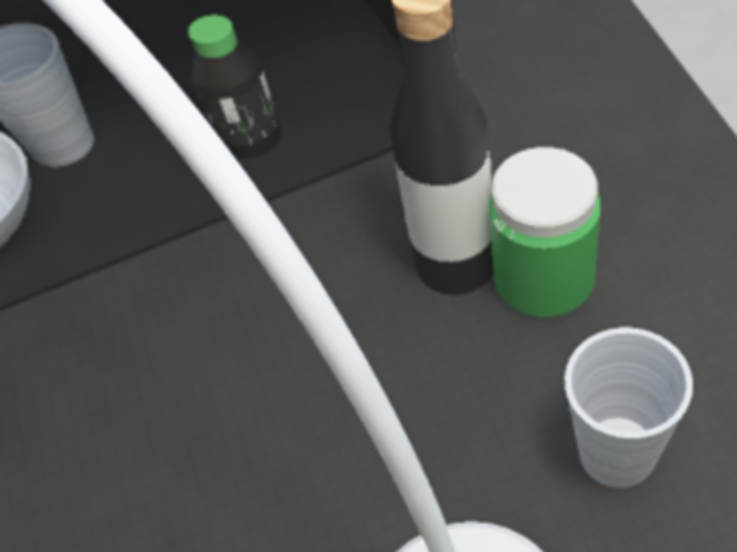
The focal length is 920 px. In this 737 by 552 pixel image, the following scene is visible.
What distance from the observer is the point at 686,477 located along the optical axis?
552mm

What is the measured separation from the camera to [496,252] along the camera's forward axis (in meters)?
0.617

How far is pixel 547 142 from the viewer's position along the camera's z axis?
0.746 meters

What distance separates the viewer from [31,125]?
2.481ft

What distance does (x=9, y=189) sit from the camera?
2.529 ft

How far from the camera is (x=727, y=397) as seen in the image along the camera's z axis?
58.0 cm

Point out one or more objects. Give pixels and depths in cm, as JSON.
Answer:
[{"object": "jar", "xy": [545, 232], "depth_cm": 56.8}, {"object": "cup", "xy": [625, 399], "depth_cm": 56.5}, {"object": "bottle", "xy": [441, 148], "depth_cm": 55.5}]

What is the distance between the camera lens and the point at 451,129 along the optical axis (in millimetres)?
549
